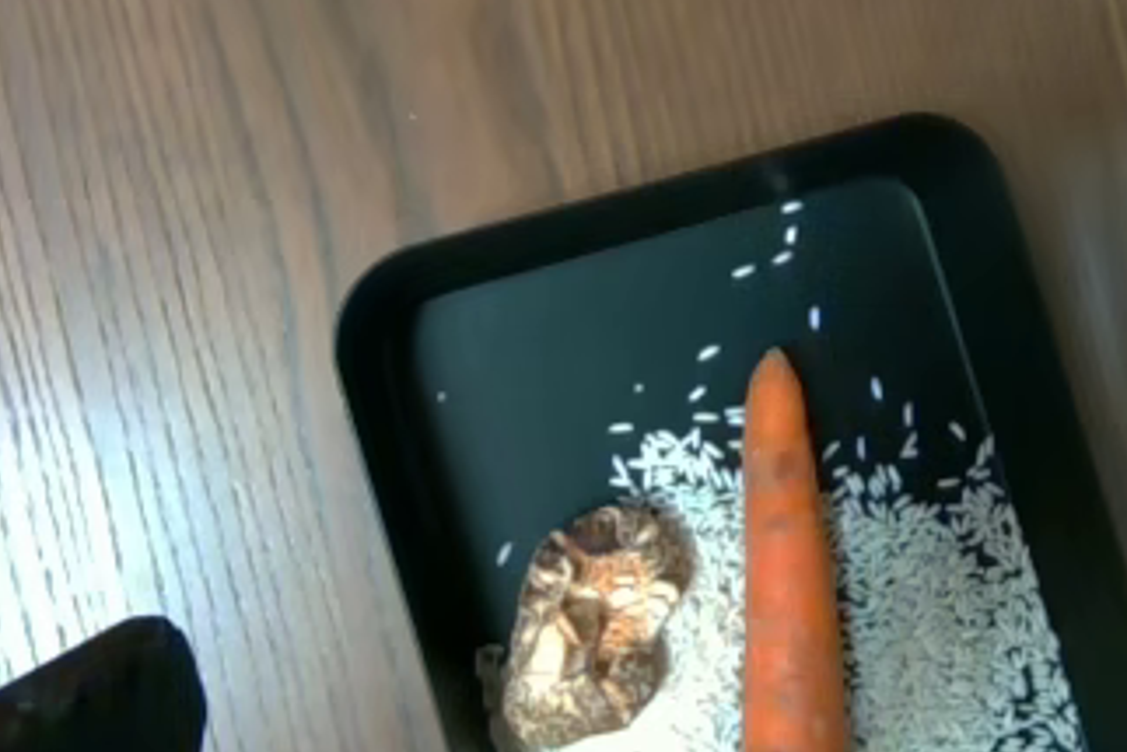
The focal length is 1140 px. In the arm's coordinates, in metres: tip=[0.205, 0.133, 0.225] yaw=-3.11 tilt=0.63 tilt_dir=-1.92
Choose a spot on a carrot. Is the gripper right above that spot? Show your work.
Carrot: at (796, 694)
Spot straight below the gripper: (519, 489)
Offset right in the image ≈ 0.073 m
Offset up in the image ≈ -0.053 m
Image right, in the arm's axes = (cos(yaw), sin(yaw)) = (cos(-3.11), sin(-3.11)) = (-1.000, -0.032)
Image up, in the arm's axes = (-sin(yaw), cos(yaw)) = (0.032, -1.000)
Move = offset right * image right + offset up * image up = 0.073 * (-1.000, -0.032) + (-0.053) * (0.032, -1.000) = (-0.075, 0.051) m
New position = tip + move = (0.205, 0.133) + (-0.075, 0.051) = (0.130, 0.184) m
Distance to move = sqrt((-0.075)^2 + 0.051^2) = 0.091 m
Lined up (within 0.02 m)? 0.091 >= 0.02, so no
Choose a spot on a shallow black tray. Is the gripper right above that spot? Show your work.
Shallow black tray: at (558, 309)
Spot straight below the gripper: (519, 489)
Offset right in the image ≈ 0.010 m
Offset up in the image ≈ 0.051 m
Image right, in the arm's axes = (cos(yaw), sin(yaw)) = (cos(-3.11), sin(-3.11)) = (-1.000, -0.032)
Image up, in the arm's axes = (-sin(yaw), cos(yaw)) = (0.032, -1.000)
Move = offset right * image right + offset up * image up = 0.010 * (-1.000, -0.032) + 0.051 * (0.032, -1.000) = (-0.008, -0.051) m
New position = tip + move = (0.205, 0.133) + (-0.008, -0.051) = (0.197, 0.082) m
Distance to move = sqrt((-0.008)^2 + (-0.051)^2) = 0.052 m
Lined up (within 0.02 m)? 0.052 >= 0.02, so no
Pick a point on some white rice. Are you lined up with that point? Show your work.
White rice: at (960, 704)
Spot straight below the gripper: (519, 489)
Offset right in the image ≈ 0.132 m
Offset up in the image ≈ -0.064 m
Image right, in the arm's axes = (cos(yaw), sin(yaw)) = (cos(-3.11), sin(-3.11)) = (-1.000, -0.032)
Image up, in the arm's axes = (-sin(yaw), cos(yaw)) = (0.032, -1.000)
Move = offset right * image right + offset up * image up = 0.132 * (-1.000, -0.032) + (-0.064) * (0.032, -1.000) = (-0.134, 0.060) m
New position = tip + move = (0.205, 0.133) + (-0.134, 0.060) = (0.071, 0.193) m
Distance to move = sqrt((-0.134)^2 + 0.060^2) = 0.147 m
Lined up (within 0.02 m)? 0.147 >= 0.02, so no
